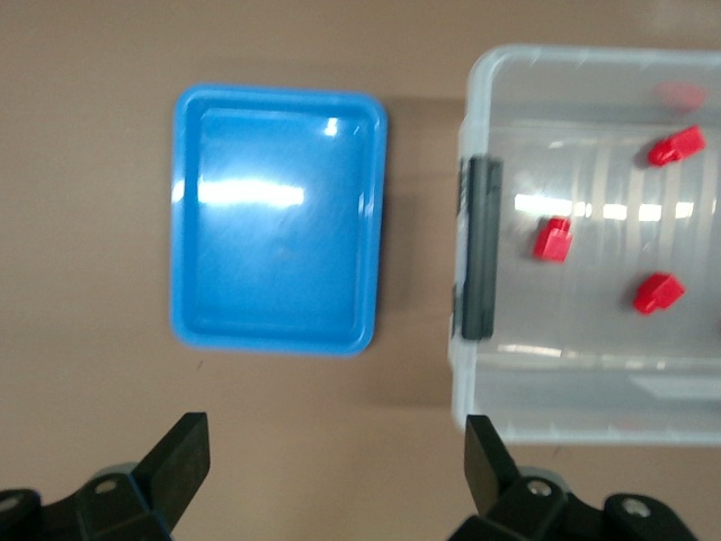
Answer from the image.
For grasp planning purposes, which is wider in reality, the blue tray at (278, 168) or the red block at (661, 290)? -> the blue tray
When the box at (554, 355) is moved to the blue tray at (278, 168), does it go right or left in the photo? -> left
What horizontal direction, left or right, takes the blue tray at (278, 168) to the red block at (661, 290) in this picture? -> right
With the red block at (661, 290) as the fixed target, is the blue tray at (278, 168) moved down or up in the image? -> down
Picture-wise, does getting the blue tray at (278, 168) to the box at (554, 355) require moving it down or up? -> down
